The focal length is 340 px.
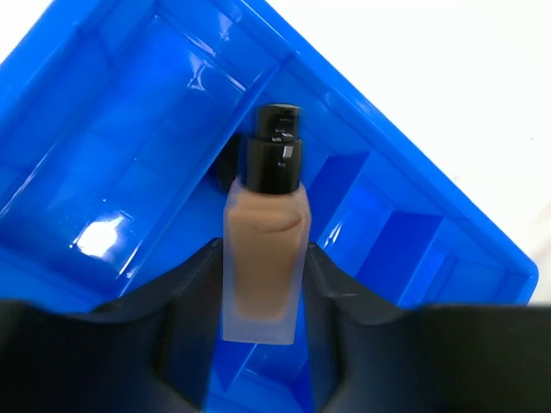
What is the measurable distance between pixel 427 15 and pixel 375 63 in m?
0.075

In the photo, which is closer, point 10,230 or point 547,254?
point 10,230

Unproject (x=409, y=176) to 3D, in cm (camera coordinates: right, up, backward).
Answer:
(8.9, 2.2, -22.5)

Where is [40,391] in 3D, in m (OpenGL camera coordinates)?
(-0.029, -0.022, -0.041)

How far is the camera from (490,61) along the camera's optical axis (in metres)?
0.340

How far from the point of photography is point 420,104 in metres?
0.311

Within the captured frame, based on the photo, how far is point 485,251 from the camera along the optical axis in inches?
10.47

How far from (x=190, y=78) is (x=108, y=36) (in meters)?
0.066

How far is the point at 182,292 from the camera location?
0.288 feet

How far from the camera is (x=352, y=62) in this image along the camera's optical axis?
0.282m

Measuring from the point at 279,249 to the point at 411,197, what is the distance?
0.160 meters

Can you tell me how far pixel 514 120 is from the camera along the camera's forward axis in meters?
0.359

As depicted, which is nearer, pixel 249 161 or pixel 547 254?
pixel 249 161

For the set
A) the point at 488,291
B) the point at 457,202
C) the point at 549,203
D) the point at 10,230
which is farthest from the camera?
the point at 549,203

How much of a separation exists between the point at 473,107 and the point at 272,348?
301 mm

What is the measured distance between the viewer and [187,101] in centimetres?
23.0

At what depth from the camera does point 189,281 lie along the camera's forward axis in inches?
3.77

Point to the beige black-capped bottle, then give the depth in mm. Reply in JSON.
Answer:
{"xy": [265, 258], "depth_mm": 133}
